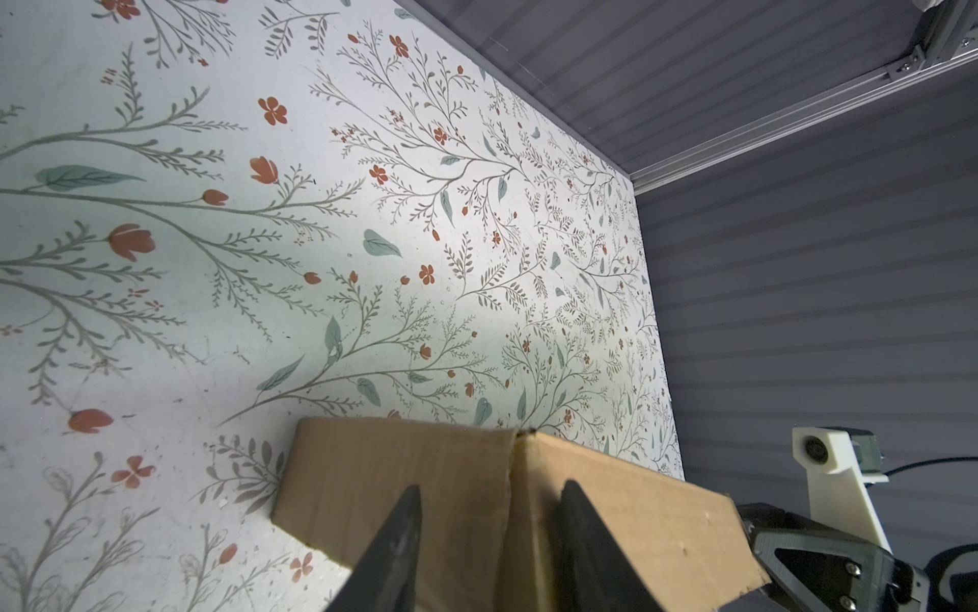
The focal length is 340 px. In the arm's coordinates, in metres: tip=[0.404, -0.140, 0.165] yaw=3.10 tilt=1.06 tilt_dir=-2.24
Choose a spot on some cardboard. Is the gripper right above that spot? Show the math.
Cardboard: pixel (490, 477)
Going straight down, the gripper lands at: (486, 505)
Offset right in the picture: about -0.002 m
Offset up in the picture: about 0.007 m
Picture right, in the arm's axes = (cos(yaw), sin(yaw)) = (cos(3.10), sin(3.10)) = (-0.999, 0.042)
Picture up, in the arm's axes = (-sin(yaw), cos(yaw)) = (-0.042, -0.999)
Move = offset right * picture right + offset up * picture up = -0.002 * (-0.999, 0.042) + 0.007 * (-0.042, -0.999) = (0.002, -0.007) m
Goal = tip + move = (0.404, -0.140) + (0.002, -0.007) = (0.406, -0.147) m
Distance to move = sqrt(0.002^2 + (-0.007)^2) = 0.007 m
Lined up (within 0.02 m)? 0.007 < 0.02, so yes
